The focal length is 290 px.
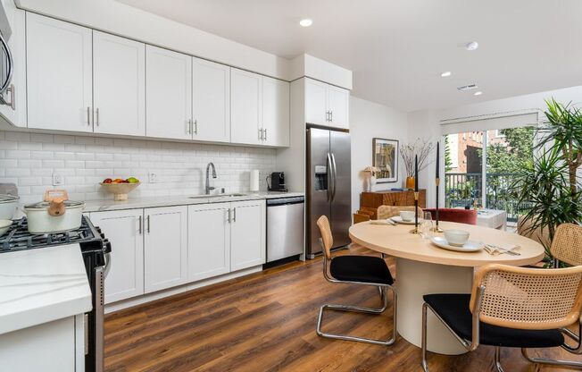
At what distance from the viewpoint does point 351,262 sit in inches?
90.8

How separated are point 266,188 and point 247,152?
0.55m

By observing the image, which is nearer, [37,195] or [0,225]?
[0,225]

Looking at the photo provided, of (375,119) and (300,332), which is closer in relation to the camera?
(300,332)

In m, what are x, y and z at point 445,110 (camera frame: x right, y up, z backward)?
(3.35, 1.63, -6.38)

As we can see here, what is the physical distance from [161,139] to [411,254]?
2588 mm

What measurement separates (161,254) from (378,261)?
1.88m

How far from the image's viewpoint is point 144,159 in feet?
10.1

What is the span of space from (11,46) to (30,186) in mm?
1098

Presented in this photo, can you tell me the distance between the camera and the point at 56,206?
1.34m

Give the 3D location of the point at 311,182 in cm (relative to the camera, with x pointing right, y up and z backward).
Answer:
(26, 4, -379)

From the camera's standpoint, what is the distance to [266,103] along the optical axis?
3709mm

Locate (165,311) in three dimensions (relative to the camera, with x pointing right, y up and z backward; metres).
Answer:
(-1.05, -1.05, -2.46)

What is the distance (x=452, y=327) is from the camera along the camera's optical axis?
55.1 inches

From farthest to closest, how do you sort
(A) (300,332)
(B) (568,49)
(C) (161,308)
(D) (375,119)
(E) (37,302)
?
(D) (375,119), (B) (568,49), (C) (161,308), (A) (300,332), (E) (37,302)

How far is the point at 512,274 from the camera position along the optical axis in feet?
3.89

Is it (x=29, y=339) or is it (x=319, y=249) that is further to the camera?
(x=319, y=249)

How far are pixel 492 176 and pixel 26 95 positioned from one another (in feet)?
23.4

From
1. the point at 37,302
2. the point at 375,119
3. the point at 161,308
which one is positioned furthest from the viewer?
the point at 375,119

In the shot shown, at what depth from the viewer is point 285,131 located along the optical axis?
3906 millimetres

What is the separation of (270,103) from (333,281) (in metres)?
2.47

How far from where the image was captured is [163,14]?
2.78 m

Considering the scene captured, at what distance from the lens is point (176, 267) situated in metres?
2.72
